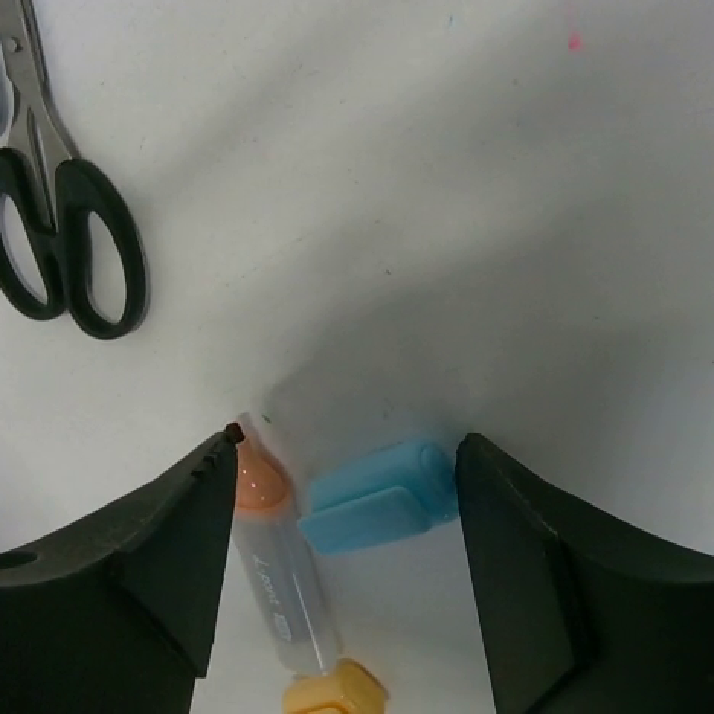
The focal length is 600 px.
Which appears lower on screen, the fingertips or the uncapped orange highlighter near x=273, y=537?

The uncapped orange highlighter near x=273, y=537.

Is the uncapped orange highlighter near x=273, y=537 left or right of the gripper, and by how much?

Left: 2.3 cm.

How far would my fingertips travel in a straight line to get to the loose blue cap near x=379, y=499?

1.5 cm.

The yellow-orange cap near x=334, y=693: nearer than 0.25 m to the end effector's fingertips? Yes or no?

Yes.

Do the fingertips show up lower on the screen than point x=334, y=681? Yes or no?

No.

